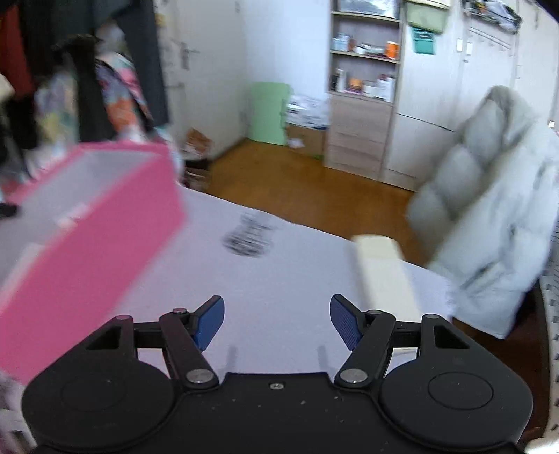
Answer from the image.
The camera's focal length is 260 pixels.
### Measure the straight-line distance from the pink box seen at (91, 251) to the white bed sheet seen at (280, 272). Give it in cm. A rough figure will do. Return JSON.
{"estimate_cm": 19}

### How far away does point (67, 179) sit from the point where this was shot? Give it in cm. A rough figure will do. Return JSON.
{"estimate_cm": 30}

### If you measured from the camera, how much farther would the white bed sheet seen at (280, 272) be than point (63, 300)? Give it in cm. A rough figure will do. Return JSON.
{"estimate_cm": 11}

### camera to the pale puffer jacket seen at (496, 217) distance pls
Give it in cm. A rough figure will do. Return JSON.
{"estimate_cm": 40}

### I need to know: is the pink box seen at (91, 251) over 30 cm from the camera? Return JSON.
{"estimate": false}

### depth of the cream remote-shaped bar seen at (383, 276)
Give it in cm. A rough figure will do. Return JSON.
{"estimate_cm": 24}

